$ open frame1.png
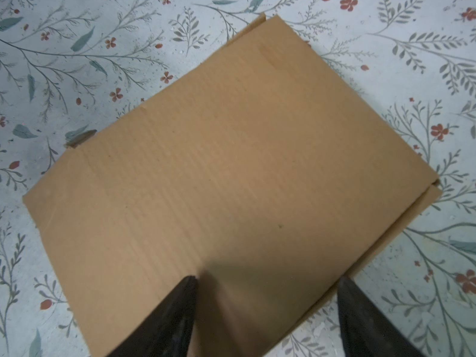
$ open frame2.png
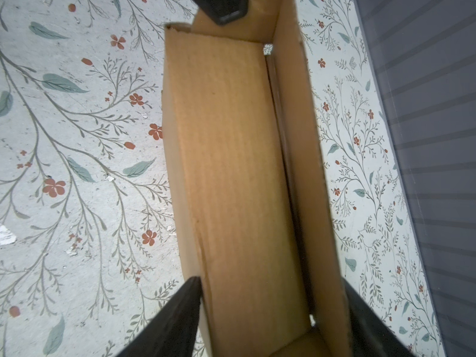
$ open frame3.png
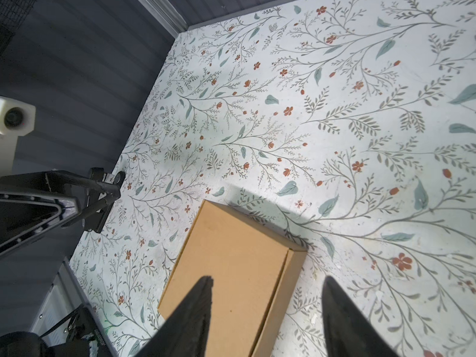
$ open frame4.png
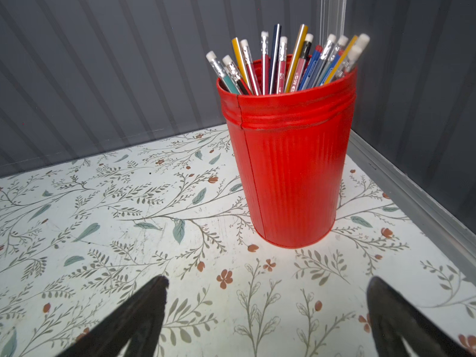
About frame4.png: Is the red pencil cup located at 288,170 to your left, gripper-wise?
No.

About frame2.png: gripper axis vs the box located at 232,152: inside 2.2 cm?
No.

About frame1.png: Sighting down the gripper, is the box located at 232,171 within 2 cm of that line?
No.

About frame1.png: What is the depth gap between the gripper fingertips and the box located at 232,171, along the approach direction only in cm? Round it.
Approximately 4 cm.

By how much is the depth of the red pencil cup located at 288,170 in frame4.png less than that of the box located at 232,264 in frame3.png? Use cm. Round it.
8 cm.

